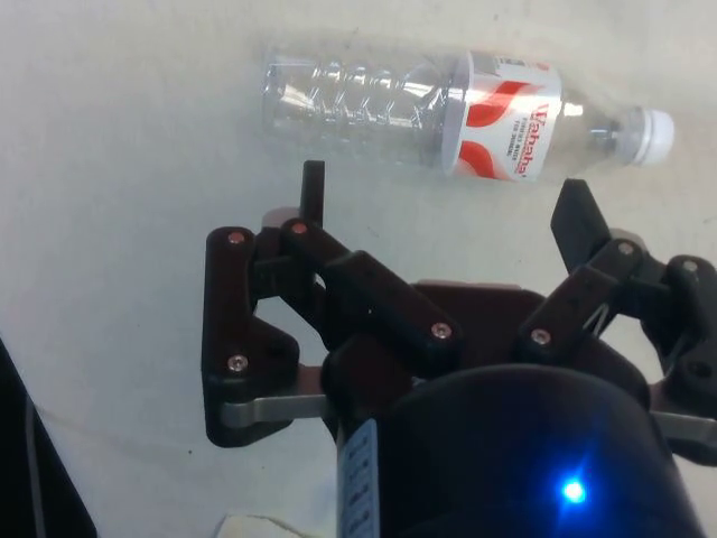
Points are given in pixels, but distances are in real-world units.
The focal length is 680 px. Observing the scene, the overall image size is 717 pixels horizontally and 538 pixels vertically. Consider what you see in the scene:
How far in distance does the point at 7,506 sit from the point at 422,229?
0.380m

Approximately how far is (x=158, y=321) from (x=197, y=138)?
157 mm

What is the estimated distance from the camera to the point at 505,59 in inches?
14.64

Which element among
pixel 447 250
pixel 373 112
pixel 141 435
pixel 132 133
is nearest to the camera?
pixel 373 112

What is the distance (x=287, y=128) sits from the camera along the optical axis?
16.81 inches

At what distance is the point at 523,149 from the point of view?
0.366 metres

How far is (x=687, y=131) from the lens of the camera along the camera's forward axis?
0.420 m

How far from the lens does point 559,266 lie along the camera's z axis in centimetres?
47.8

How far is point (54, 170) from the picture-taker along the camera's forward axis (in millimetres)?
450

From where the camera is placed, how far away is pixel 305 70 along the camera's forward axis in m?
0.352

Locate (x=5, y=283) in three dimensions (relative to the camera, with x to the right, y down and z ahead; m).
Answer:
(-0.260, 0.001, 0.504)

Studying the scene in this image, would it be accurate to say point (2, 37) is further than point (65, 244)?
No

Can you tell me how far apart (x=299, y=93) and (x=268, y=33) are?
63 mm

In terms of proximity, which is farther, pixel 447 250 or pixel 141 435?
pixel 141 435

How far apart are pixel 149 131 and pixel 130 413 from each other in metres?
0.259

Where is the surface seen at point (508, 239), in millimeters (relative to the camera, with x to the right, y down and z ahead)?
(101, -29, 468)

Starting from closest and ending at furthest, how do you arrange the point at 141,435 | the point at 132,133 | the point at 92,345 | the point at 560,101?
the point at 560,101 < the point at 132,133 < the point at 92,345 < the point at 141,435

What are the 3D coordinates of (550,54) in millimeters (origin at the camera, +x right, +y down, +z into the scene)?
(110, -131, 397)

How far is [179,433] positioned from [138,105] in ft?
0.958

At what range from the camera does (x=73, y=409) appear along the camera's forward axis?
22.76 inches

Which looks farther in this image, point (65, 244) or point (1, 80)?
point (65, 244)

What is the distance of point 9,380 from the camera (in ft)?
1.841

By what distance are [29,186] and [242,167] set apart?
144mm
